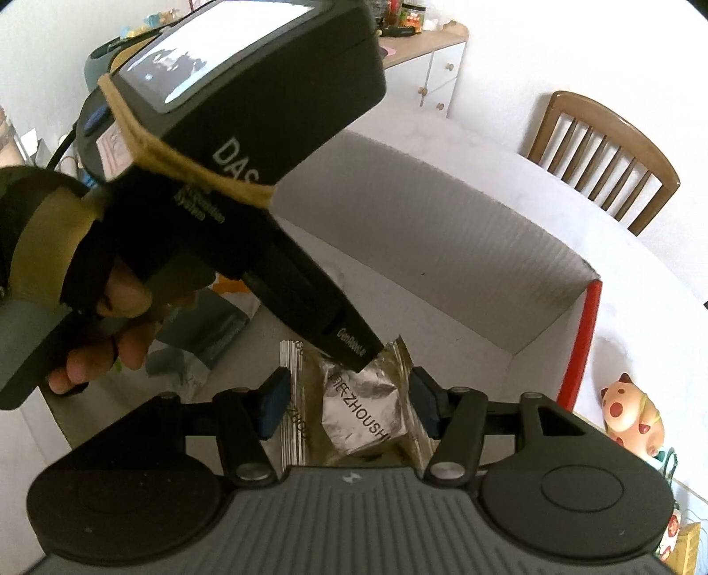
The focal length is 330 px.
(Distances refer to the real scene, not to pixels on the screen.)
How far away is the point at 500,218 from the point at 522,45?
0.945 m

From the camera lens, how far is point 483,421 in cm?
7.4

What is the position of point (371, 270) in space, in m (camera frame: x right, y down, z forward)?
(0.017, -0.020, 0.263)

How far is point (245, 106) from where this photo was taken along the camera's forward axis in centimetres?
5.3

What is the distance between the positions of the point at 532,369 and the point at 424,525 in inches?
6.29

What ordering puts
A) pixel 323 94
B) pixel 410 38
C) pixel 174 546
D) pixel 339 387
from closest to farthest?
pixel 174 546
pixel 323 94
pixel 339 387
pixel 410 38

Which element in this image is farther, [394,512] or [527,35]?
[527,35]

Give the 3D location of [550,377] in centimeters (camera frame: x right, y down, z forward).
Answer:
(9.8, 4.0, 13.8)

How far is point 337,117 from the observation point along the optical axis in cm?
7.2

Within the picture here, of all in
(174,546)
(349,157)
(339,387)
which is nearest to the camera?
(174,546)

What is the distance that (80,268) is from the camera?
6.0 centimetres

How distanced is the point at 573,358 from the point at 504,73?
102.6cm

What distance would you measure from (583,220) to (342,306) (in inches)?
14.99

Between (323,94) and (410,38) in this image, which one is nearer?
(323,94)

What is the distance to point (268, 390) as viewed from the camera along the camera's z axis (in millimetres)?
98

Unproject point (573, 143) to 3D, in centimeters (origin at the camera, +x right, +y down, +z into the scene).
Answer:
(64.1, -43.5, 71.9)

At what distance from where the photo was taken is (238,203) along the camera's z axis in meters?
0.070

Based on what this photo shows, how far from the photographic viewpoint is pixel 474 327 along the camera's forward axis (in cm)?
23.4

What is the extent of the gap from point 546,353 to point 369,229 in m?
0.145

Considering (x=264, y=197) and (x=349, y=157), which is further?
(x=349, y=157)

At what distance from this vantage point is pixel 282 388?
110 mm

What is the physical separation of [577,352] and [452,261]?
0.102 metres

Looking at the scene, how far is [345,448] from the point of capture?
153mm
